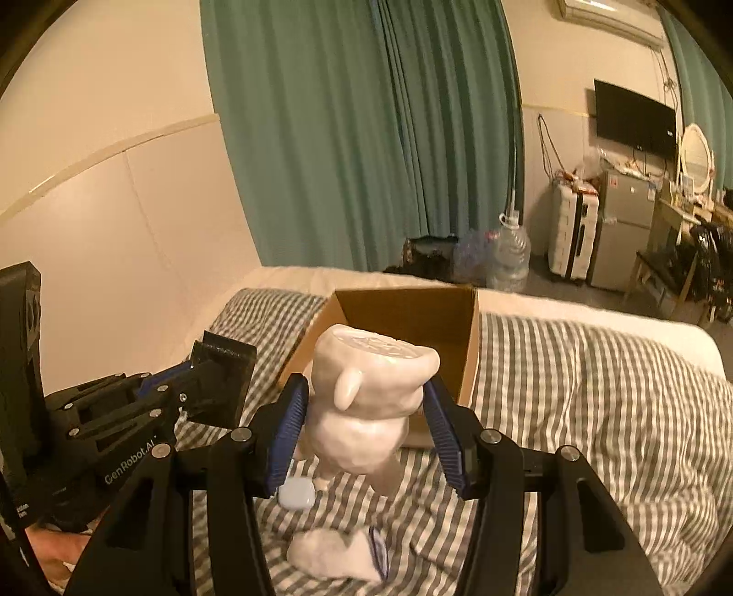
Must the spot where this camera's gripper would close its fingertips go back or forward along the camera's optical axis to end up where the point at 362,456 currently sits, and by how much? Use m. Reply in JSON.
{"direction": "back", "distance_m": 0.026}

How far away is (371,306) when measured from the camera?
18.08 inches

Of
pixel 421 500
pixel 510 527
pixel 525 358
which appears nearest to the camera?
pixel 510 527

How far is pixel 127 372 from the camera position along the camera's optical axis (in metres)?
0.506

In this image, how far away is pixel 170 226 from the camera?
0.609 meters

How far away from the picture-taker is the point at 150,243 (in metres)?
0.553

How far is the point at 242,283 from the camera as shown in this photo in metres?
0.879

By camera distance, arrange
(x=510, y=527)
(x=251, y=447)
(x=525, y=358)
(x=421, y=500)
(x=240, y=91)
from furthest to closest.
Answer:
(x=240, y=91)
(x=525, y=358)
(x=421, y=500)
(x=251, y=447)
(x=510, y=527)

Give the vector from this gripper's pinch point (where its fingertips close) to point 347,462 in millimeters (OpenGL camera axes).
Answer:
(-9, -27, 25)

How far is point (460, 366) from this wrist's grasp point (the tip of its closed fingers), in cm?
31.6

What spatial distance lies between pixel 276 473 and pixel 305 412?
0.039 m

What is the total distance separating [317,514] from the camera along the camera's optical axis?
29.1 centimetres

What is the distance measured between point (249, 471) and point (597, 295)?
219.8 centimetres

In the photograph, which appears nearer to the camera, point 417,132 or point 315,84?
point 315,84

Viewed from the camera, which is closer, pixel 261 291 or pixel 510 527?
pixel 510 527

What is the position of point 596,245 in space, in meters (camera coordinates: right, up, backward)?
(1.556, 0.427, -1.403)

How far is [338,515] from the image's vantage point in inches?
11.24

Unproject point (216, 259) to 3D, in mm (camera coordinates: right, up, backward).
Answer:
(-474, 155, -795)

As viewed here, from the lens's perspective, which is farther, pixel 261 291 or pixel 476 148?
pixel 476 148

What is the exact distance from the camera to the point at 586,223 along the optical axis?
134.2 centimetres

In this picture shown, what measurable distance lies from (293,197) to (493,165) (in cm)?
124.5

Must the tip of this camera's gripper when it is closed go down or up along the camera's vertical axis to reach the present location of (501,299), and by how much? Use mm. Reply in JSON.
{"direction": "up", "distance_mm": 58}

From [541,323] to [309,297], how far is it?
0.514 m

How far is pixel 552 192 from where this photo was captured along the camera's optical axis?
1692 millimetres

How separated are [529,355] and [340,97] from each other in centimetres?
126.0

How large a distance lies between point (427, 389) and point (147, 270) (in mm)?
749

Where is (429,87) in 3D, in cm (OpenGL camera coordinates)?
(37.3, 129.7, -125.8)
